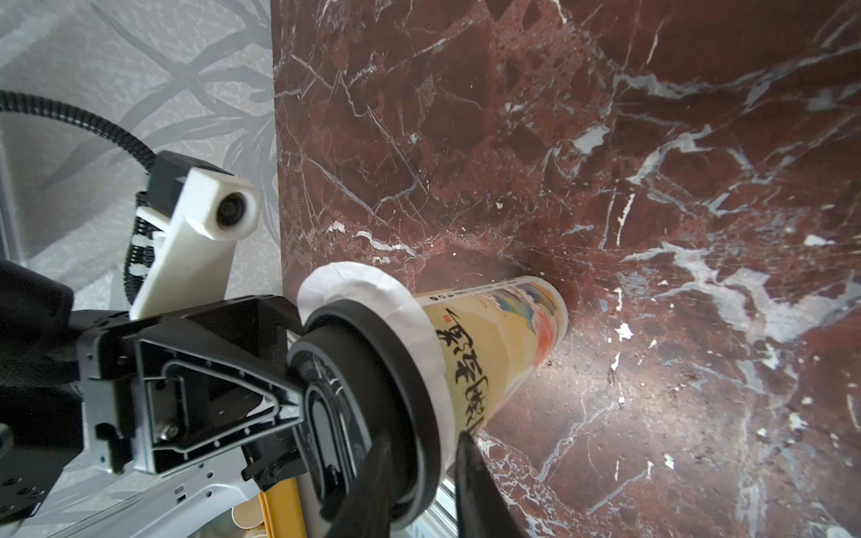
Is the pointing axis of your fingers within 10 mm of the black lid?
no
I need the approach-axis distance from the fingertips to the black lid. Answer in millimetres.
Still 13 mm.
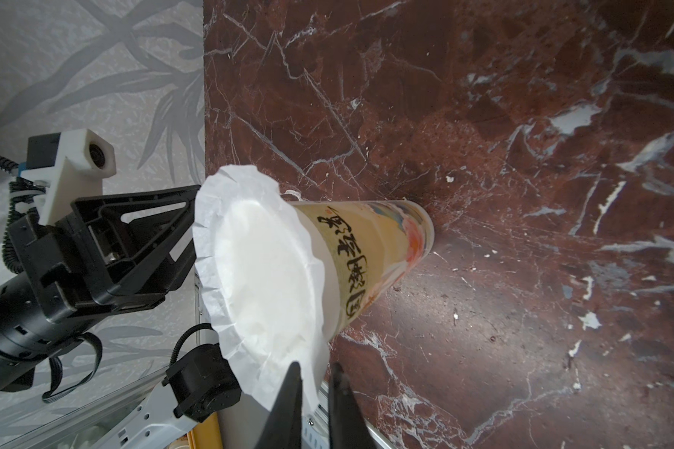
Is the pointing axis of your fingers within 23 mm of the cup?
no
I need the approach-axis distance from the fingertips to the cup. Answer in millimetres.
Still 66 mm.
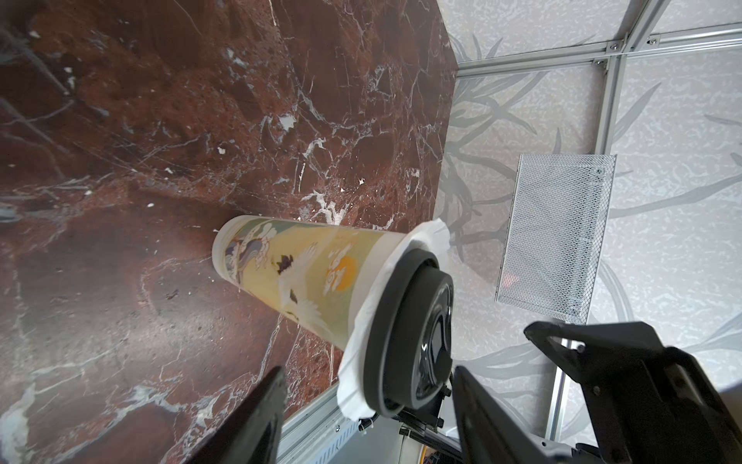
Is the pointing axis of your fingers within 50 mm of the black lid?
yes
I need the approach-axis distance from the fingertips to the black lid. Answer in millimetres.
Still 22 mm.
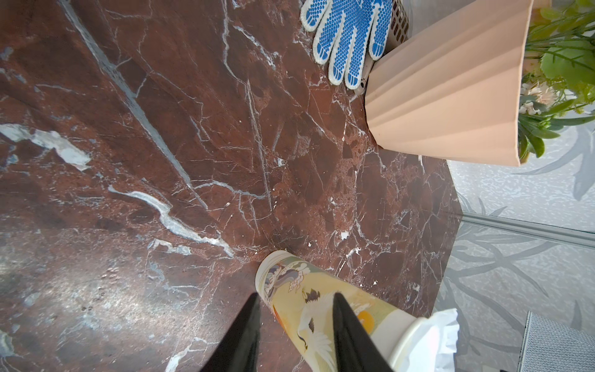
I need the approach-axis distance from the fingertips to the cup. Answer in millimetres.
Still 73 mm.
